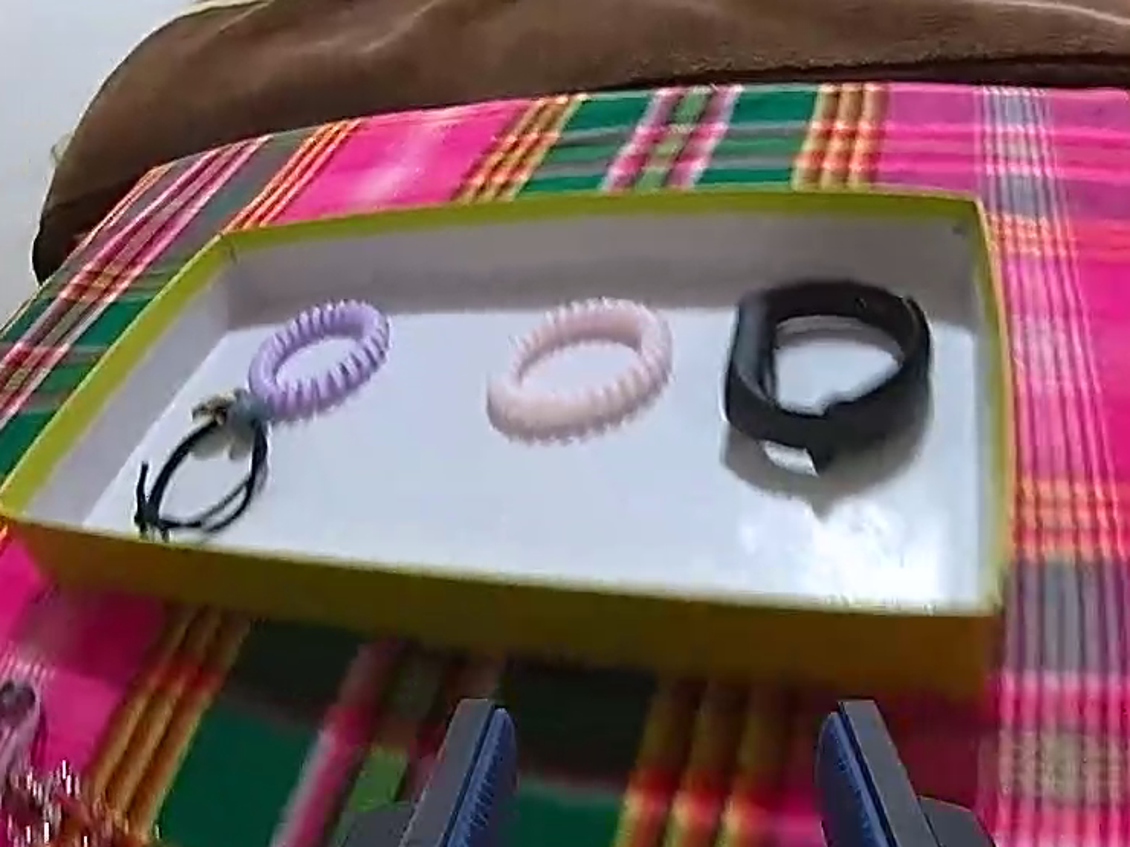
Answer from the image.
need width of the black wristband at (839, 429)
In inches, please. approx. 2 inches
From the camera, how far is the yellow-rimmed box at (669, 547) (inches)? approx. 9 inches
Using depth, how far is the black wristband at (839, 429) from the yellow-rimmed box at (669, 547) (inches)? approx. 2 inches
